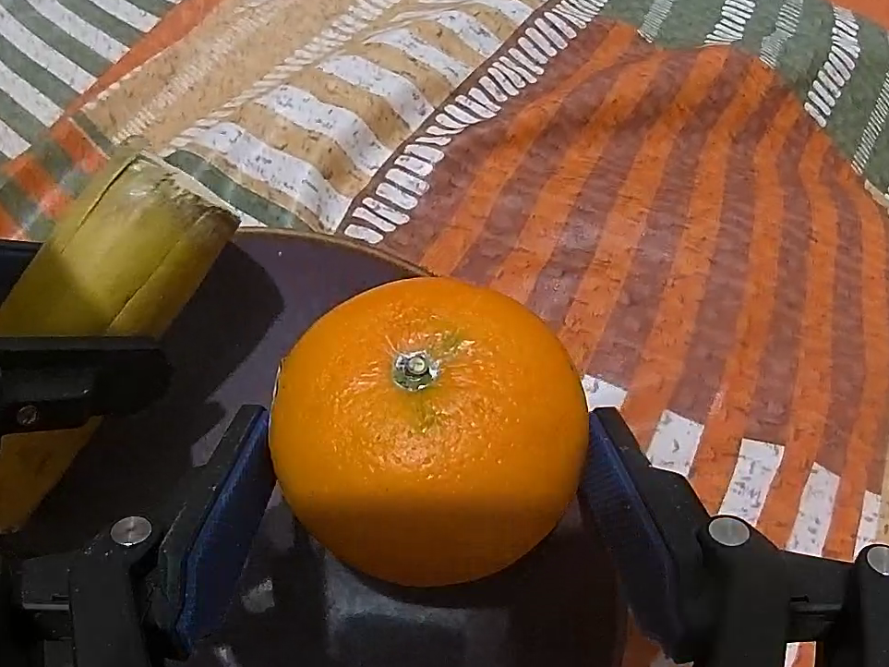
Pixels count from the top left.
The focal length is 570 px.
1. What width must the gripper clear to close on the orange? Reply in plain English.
I'd put it at 5.9 cm.
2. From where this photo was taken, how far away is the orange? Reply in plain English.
Maybe 9.2 cm.
